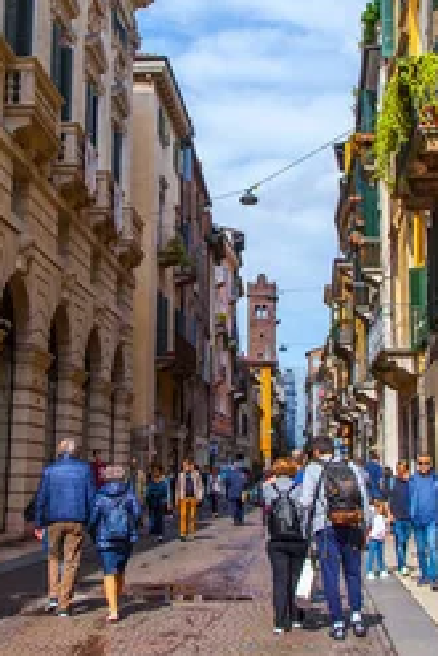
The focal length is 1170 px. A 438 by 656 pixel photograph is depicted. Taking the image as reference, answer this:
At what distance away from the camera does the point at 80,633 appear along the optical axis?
1065cm

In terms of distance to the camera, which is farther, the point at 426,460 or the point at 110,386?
the point at 110,386

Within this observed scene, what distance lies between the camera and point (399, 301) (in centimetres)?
2649

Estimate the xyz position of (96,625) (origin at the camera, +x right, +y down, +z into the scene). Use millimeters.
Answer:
(-1148, 2787, 11149)

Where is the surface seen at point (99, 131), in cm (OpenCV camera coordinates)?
(-313, -514, 3047)

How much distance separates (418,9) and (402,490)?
9.71 meters

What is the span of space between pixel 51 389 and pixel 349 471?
54.5 feet

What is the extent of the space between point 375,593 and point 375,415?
85.8 ft

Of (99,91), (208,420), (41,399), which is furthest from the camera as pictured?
(208,420)

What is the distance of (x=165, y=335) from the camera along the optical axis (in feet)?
145

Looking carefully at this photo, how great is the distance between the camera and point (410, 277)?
76.2ft

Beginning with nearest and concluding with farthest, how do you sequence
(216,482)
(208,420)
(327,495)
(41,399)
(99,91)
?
(327,495)
(41,399)
(99,91)
(216,482)
(208,420)

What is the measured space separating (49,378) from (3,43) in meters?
8.52

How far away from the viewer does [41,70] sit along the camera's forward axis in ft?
70.8

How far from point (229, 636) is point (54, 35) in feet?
58.5

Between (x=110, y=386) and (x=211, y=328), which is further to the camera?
(x=211, y=328)

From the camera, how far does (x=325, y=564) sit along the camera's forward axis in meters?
10.7

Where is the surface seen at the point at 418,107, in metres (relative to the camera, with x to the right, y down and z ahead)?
(2.68, -2.97, 15.66)

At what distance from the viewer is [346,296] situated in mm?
54775

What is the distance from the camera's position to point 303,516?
10.5m

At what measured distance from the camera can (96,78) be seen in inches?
1174

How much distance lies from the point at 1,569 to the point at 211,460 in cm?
4664

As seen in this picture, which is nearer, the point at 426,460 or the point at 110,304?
the point at 426,460
